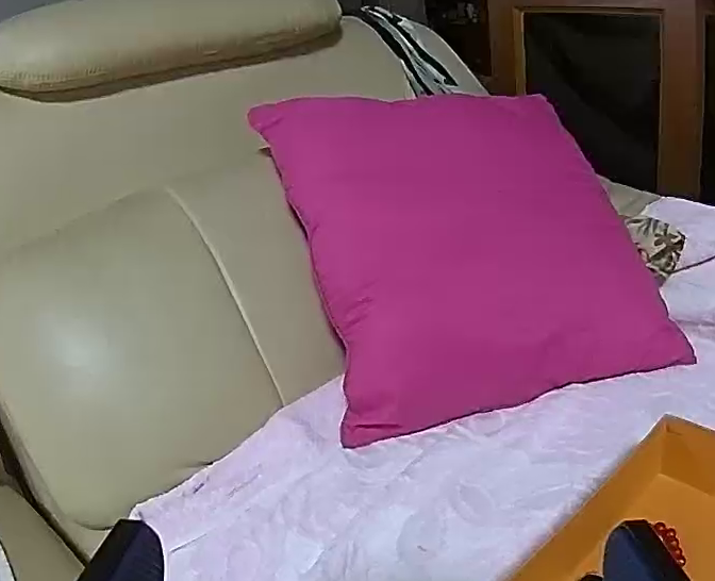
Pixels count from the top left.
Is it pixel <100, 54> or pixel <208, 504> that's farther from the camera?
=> pixel <100, 54>
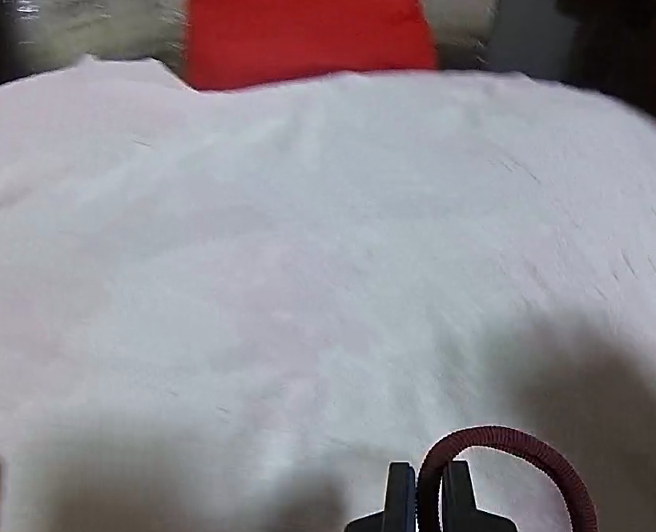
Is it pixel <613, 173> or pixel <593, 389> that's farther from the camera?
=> pixel <613, 173>
